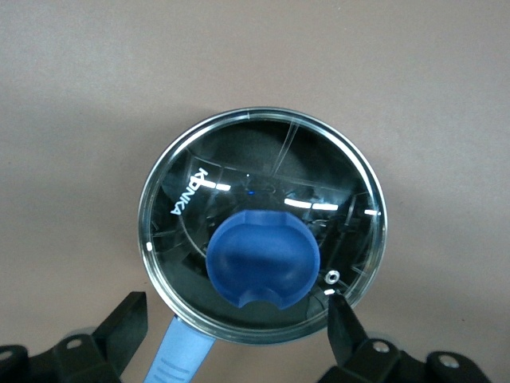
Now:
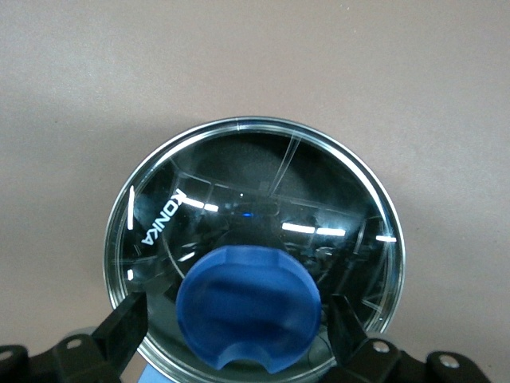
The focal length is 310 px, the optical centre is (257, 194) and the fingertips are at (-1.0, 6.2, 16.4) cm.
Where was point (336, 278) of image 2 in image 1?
[330, 247]
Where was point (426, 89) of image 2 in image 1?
[408, 79]
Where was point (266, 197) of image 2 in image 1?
[269, 177]
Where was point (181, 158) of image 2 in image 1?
[197, 144]
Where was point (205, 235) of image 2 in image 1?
[219, 209]
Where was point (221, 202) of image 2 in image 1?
[230, 182]
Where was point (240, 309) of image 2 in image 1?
[257, 260]
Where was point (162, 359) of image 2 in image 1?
[187, 311]
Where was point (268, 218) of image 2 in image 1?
[271, 195]
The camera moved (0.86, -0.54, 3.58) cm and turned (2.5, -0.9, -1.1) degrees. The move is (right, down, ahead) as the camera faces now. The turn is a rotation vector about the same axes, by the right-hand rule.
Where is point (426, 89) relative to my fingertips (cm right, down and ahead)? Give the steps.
Same point in image 1: (408, 79)
Lens distortion: small
With the camera's turn undone = (408, 79) rotated by (-2.5, 0.9, 1.1) degrees = (414, 96)
Shift in x = 414 - 426 = -12 px
Pixels from centre = 414 - 257 = 157 px
Depth = (focal length * move right - pixels from centre * move ahead) / shift = (310 * 0.86 - 157 * 3.58) / (-12) = (266.6 - 562.06) / (-12) = -295.46 / (-12) = 24.6 cm
Right of the camera: about 13.6 cm
Down from the camera: about -8.4 cm
From the fingertips = (right, down, depth) - fingertips = (13.6, -8.4, 24.6) - (-1.0, 6.2, 16.4) = (14.6, -14.6, 8.2) cm
Would the fingertips close on that exact spot? no
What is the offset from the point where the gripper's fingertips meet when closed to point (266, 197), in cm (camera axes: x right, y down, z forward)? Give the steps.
Same point in image 1: (269, 177)
Lens distortion: small
With the camera's turn undone = (269, 177) rotated by (-2.5, 0.9, 1.1) degrees = (274, 191)
Shift in x = 274 - 266 = 8 px, too small to triangulate
Estimated depth: about 19.4 cm
Right of the camera = (x - centre x) * depth / focal length = (266 - 257) * 19.4 / 310 = 0.6 cm
Down from the camera = (y - centre y) * depth / focal length = (197 - 194) * 19.4 / 310 = 0.2 cm
From the fingertips = (right, down, depth) - fingertips = (0.6, 0.2, 19.4) - (-1.0, 6.2, 16.4) = (1.6, -6.0, 3.0) cm
Would the fingertips close on that exact spot? no
